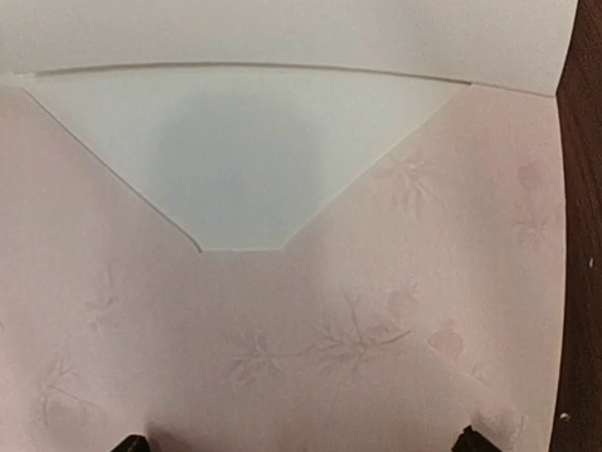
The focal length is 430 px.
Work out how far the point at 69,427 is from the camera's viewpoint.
About 9.2 cm.
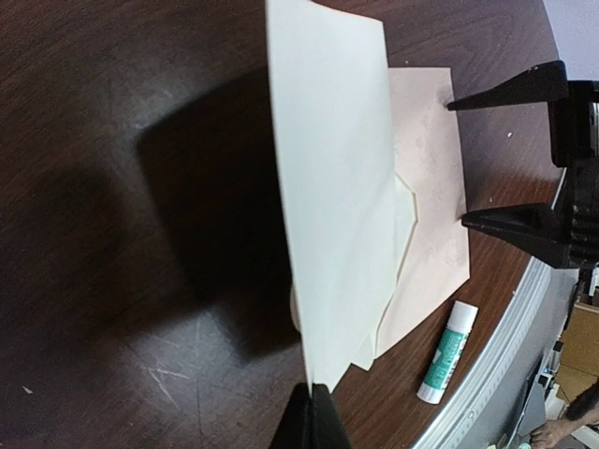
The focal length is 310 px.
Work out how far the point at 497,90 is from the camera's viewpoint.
About 14.5 cm.
